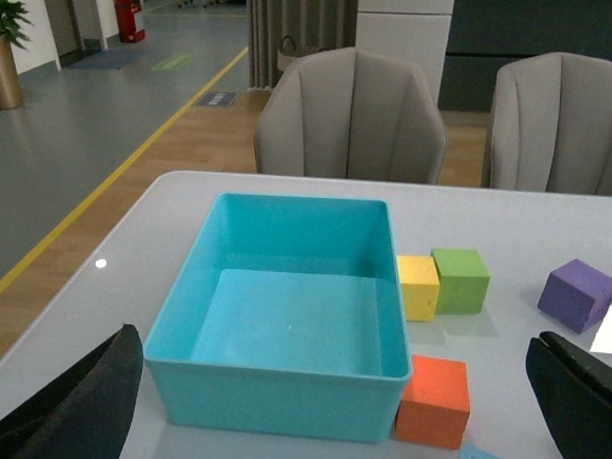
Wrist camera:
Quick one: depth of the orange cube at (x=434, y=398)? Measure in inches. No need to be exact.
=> 17 inches
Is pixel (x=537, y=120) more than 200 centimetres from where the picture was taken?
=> no
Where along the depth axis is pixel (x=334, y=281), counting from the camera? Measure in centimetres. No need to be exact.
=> 67 centimetres
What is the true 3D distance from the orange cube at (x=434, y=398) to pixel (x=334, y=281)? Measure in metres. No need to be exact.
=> 0.26 metres
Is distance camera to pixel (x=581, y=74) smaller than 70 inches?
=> yes
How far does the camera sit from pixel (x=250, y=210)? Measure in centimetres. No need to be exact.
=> 67 centimetres
